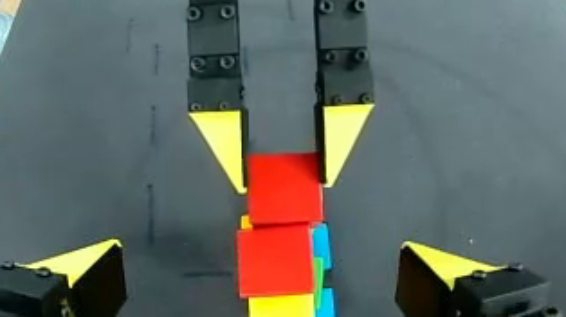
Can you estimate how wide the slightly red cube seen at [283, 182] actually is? Looks like 3.1cm.
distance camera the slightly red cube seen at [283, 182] About 16.2cm from the camera.
